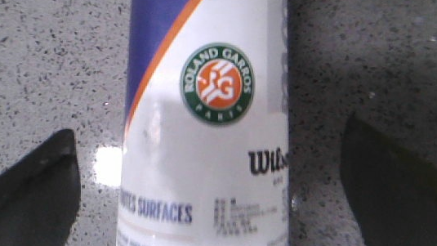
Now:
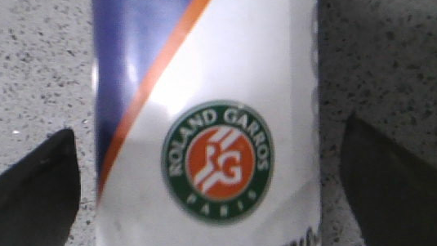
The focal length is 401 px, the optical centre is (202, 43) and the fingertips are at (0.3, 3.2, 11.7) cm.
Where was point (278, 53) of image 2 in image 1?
[259, 18]
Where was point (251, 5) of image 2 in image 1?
out of view
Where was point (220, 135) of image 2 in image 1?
[220, 65]
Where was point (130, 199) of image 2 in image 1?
[156, 111]
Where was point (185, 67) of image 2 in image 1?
[198, 20]
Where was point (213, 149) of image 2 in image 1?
[215, 74]
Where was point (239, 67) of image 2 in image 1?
[233, 23]
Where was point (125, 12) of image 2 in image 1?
out of view
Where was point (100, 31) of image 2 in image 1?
[139, 3]
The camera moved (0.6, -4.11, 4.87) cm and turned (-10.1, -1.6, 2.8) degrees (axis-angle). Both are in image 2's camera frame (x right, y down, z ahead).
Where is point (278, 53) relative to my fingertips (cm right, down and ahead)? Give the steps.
In image 1: (259, 18)
Lens distortion: small
Without the rotation = (259, 18) rotated by (10.1, 1.6, -2.8) degrees = (269, -58)
Parallax in y = -58 - 53 = -111 px
Pixels from centre = -58 - 43 = -101 px
Depth = (focal length · move down - pixels from centre · move ahead) / parallax = (401 · (-4.11) - (-101) · 4.87) / (-111) = (-1648.11 - (-491.87)) / (-111) = -1156.24 / (-111) = 10.4 cm
Right of the camera = (x - centre x) · depth / focal length = (278 - 202) · 10.4 / 401 = 2.0 cm
Down from the camera = (y - centre y) · depth / focal length = (53 - 43) · 10.4 / 401 = 0.3 cm
From the fingertips = (right, down, depth) - fingertips = (2.0, 0.3, 10.4) - (0.3, 3.2, 11.7) = (1.7, -2.9, -1.3) cm
Is that point where the fingertips would close? no
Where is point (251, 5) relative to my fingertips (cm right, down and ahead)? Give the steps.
In image 1: out of view, so can't triangulate
Depth ≈ 10.0 cm
Right of the camera = (x - centre x) · depth / focal length = (251 - 202) · 10.0 / 401 = 1.2 cm
Down from the camera = (y - centre y) · depth / focal length = (5 - 43) · 10.0 / 401 = -0.9 cm
From the fingertips = (right, down, depth) - fingertips = (1.2, -0.9, 10.0) - (0.3, 3.2, 11.7) = (0.9, -4.1, -1.7) cm
Is that point where the fingertips would close? no
